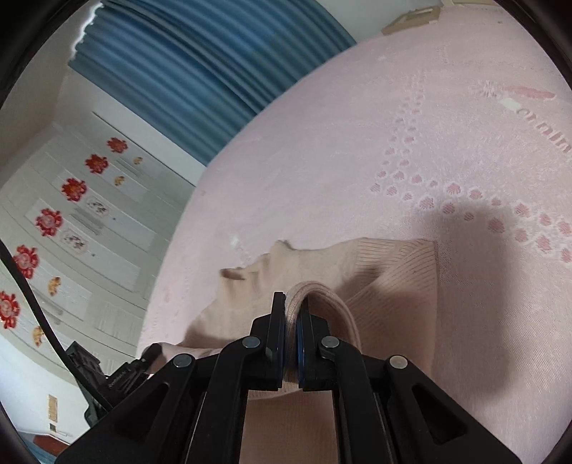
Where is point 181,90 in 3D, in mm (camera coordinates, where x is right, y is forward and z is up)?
(-972, 1452, 1371)

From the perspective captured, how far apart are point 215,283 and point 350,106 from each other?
1.551 feet

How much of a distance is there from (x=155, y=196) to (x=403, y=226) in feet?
7.378

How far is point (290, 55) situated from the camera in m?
1.283

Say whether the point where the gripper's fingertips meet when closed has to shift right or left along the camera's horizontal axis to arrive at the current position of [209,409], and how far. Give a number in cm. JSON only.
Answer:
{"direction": "left", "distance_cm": 2.2}

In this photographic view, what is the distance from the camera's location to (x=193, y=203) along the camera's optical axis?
1.045 m

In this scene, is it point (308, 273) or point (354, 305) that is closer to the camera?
point (354, 305)

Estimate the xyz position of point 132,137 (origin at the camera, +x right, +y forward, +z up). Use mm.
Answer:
(-1739, 1786, 1167)

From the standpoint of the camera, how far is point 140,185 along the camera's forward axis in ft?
5.748

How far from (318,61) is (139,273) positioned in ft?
7.280

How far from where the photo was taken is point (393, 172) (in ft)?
0.782

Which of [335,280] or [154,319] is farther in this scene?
[154,319]

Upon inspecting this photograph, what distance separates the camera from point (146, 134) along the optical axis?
178.5 cm

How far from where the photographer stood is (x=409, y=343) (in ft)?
0.434

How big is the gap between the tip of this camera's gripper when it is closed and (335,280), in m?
0.097

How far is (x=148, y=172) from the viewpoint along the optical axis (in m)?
1.884

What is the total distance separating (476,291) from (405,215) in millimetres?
106

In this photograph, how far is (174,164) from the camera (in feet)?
6.899

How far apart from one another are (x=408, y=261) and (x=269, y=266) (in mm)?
186

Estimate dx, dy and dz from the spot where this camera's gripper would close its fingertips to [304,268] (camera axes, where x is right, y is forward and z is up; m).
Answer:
(0.015, 0.127, 0.007)

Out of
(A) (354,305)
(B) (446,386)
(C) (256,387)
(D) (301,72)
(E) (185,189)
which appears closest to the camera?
(C) (256,387)

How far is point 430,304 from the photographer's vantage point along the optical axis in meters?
0.136

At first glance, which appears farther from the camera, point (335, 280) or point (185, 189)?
point (185, 189)

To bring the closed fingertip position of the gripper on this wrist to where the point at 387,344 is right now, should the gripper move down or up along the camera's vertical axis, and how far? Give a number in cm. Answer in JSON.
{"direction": "down", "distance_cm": 4.0}

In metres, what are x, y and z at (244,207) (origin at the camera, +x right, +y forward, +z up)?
(-0.104, 0.493, 0.081)

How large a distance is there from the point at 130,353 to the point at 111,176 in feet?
5.095

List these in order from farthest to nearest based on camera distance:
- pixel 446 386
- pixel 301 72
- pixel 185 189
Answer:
pixel 185 189 > pixel 301 72 > pixel 446 386
